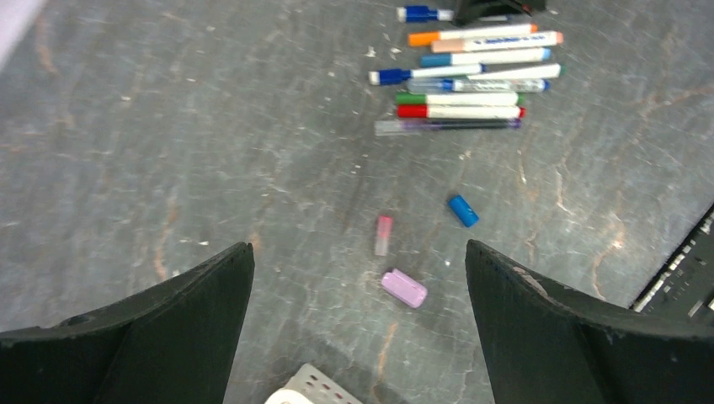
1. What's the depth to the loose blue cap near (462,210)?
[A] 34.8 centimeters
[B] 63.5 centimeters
[A] 34.8 centimeters
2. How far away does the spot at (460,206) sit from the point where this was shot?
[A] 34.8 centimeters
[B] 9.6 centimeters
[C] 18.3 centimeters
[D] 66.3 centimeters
[A] 34.8 centimeters
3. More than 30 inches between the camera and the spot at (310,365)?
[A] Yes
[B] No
[B] No
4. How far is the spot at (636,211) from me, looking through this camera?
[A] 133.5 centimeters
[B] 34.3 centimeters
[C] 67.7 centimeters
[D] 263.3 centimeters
[B] 34.3 centimeters
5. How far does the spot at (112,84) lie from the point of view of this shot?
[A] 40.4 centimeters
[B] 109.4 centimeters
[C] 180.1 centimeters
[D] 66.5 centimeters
[A] 40.4 centimeters
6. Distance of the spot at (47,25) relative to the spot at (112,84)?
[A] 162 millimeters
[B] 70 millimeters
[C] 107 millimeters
[C] 107 millimeters
